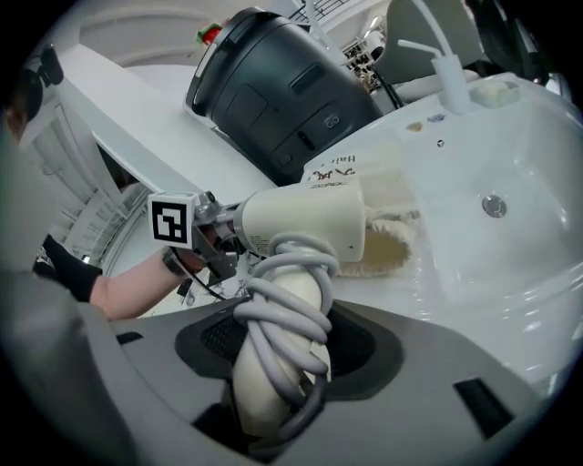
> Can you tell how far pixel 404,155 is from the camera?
Close to 19.2 centimetres.
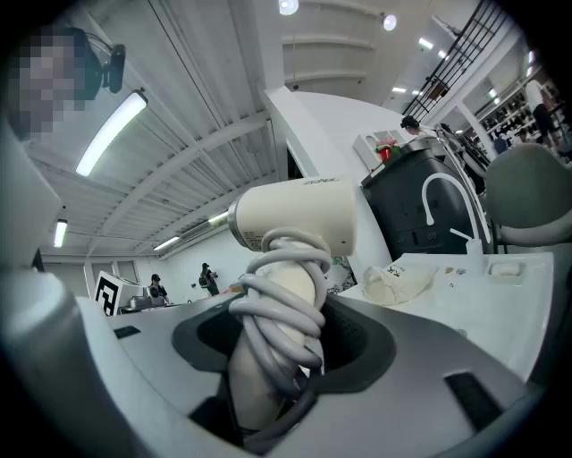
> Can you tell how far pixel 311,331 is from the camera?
Close to 6.7 centimetres.
